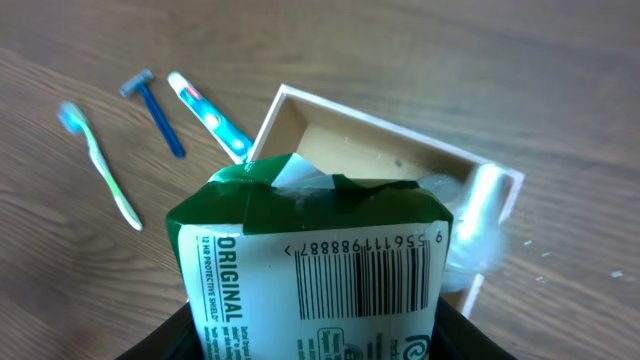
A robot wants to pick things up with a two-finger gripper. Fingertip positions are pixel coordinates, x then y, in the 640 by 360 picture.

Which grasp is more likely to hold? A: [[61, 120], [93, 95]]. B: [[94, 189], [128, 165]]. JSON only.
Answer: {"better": "B", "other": "off_balance"}

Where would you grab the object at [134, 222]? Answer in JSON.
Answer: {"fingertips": [[96, 174], [114, 156]]}

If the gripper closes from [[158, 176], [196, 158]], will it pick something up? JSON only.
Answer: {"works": false, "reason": "slips"}

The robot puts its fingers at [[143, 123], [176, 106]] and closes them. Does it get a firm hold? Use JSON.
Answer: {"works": true}

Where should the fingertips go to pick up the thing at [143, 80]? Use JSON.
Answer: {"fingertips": [[149, 126], [174, 113]]}

